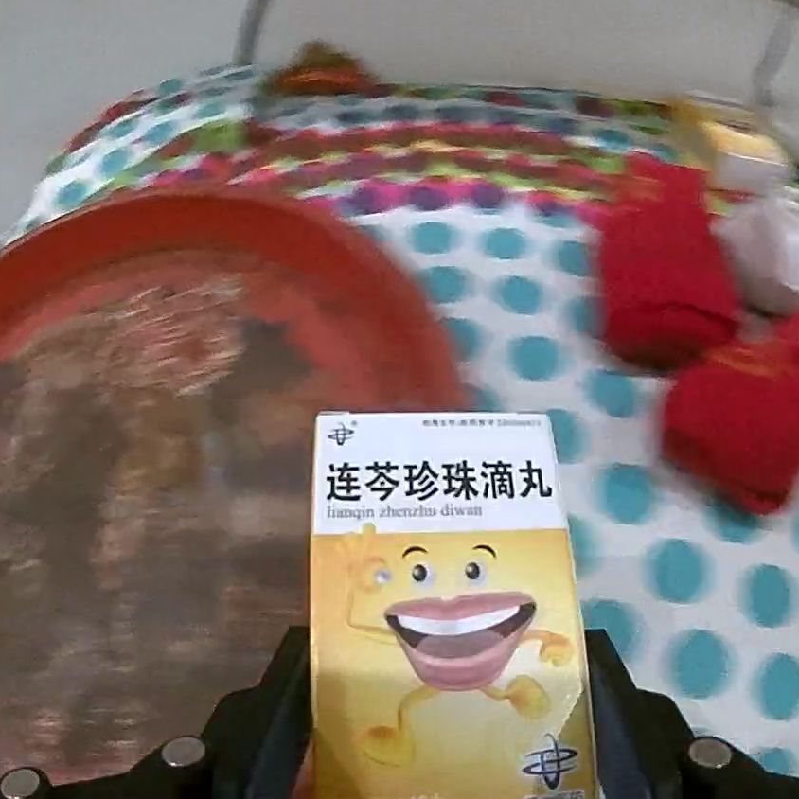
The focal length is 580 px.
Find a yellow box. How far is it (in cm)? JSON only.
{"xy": [452, 707], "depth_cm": 9.7}
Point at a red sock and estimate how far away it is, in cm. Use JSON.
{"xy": [663, 275], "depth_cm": 20.1}
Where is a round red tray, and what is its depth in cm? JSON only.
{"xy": [63, 541], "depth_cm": 19.4}
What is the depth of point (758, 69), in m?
0.281
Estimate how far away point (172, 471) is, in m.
0.207
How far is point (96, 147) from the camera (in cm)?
28.9
